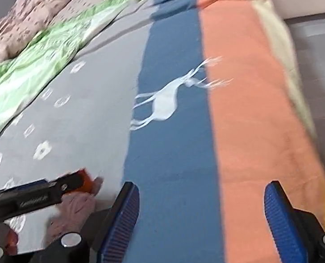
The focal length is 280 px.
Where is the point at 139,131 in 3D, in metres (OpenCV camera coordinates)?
(-0.035, -0.001, 0.406)

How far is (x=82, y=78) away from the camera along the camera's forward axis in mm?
638

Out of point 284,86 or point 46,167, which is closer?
point 284,86

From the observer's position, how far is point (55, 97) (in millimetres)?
651

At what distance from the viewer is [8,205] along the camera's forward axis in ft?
0.715

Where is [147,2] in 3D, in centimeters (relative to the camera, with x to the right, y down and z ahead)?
(-5.3, -38.0, 74.6)

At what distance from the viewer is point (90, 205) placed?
0.337 metres

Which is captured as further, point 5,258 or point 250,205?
point 250,205

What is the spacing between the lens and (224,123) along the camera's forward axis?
33.4cm

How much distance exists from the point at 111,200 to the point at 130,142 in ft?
0.309

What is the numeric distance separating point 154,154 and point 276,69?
21.3 centimetres

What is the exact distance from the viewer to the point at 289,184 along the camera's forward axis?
0.841ft

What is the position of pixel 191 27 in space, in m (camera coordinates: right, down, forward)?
(0.054, -0.208, 0.521)

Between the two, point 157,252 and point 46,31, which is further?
point 46,31

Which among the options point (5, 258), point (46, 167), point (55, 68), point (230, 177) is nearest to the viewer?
point (5, 258)

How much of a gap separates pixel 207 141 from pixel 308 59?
3.084ft

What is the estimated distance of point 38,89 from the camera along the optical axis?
72.0 centimetres

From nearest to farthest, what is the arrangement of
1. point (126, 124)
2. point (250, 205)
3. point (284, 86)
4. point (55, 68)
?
point (250, 205) → point (284, 86) → point (126, 124) → point (55, 68)

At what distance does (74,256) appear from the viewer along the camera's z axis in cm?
7.6

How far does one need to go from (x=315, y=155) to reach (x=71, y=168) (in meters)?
0.364

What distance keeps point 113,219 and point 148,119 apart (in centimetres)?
32.0

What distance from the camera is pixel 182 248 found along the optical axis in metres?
0.255

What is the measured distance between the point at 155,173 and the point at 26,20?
1.690 metres
